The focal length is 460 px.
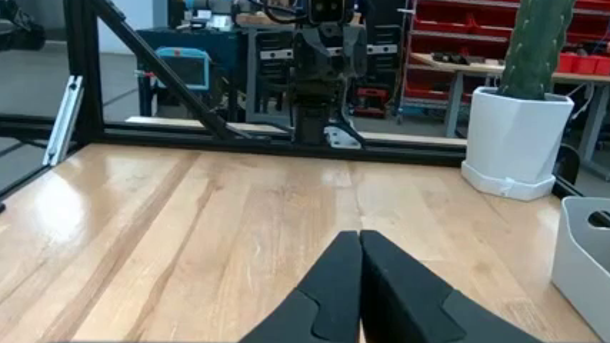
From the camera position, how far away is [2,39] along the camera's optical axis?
2.333 feet

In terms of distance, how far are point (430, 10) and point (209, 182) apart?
3713 mm

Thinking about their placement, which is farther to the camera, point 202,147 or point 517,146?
point 202,147

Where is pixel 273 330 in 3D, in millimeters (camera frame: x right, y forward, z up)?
(-4, 62, -21)

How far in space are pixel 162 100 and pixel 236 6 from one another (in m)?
0.77

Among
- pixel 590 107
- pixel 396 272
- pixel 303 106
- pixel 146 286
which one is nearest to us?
pixel 396 272

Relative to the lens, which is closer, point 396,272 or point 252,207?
point 396,272

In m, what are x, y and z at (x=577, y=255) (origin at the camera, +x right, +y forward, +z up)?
(0.233, 0.391, -0.071)

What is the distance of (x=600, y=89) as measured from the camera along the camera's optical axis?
3.33 meters

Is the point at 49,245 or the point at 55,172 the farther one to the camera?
the point at 55,172

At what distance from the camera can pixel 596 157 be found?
3694 mm

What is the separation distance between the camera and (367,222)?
0.54 m

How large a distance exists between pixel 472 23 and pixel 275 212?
373.9cm

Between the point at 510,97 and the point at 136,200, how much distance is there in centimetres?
50.5

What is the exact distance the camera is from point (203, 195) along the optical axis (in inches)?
22.71

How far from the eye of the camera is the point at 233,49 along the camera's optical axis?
2628 mm

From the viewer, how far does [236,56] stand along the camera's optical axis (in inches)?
104.19

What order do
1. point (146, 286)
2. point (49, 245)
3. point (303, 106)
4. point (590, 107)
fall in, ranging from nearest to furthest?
1. point (146, 286)
2. point (49, 245)
3. point (303, 106)
4. point (590, 107)

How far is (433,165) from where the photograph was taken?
73.8 centimetres

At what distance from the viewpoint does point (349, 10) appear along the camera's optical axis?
1.886 feet

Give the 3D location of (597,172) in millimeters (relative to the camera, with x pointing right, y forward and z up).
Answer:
(2122, 3309, -5)

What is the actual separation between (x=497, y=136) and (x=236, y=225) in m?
0.37

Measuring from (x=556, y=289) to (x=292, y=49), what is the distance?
39.0 cm
